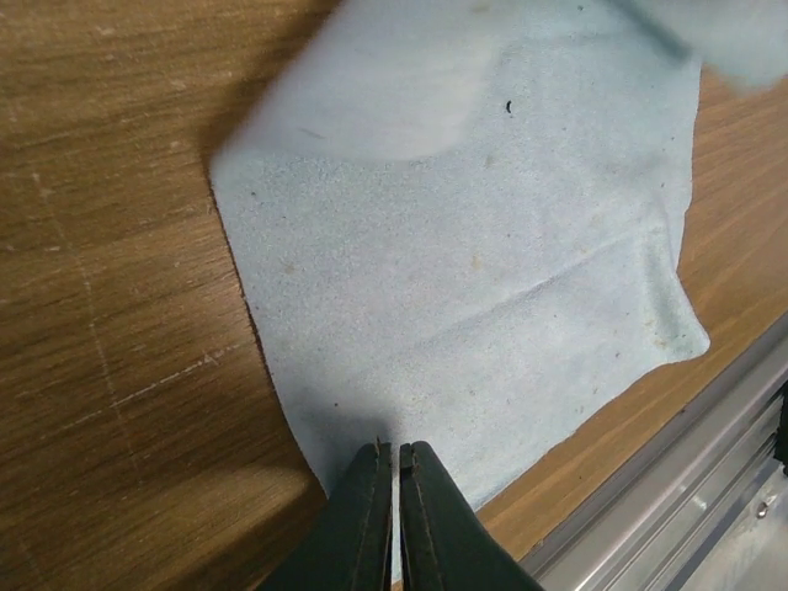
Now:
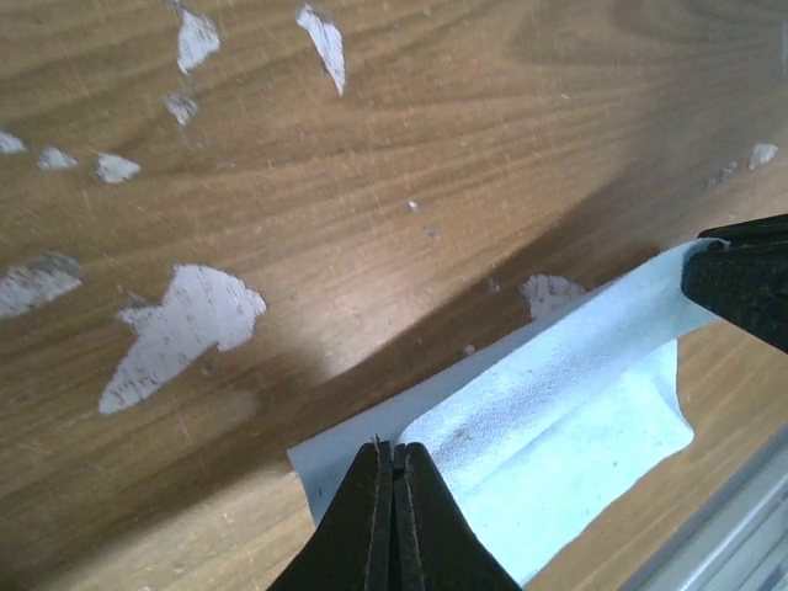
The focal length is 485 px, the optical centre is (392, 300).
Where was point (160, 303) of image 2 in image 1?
out of view
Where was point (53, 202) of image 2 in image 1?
out of view
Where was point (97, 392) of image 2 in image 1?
out of view
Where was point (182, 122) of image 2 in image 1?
out of view
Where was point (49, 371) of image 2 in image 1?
out of view
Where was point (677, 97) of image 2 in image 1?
out of view
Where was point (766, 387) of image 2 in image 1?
[758, 276]
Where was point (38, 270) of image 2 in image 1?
out of view
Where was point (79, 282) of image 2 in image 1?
out of view
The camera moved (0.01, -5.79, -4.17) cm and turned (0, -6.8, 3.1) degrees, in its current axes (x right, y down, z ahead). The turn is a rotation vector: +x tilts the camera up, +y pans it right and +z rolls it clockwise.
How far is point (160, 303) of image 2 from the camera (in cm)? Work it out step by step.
In image 1: out of view, so can't triangulate
Depth ~ 8.7 cm
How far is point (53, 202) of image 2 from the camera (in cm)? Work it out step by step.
In image 1: out of view, so can't triangulate
Depth ~ 7.6 cm
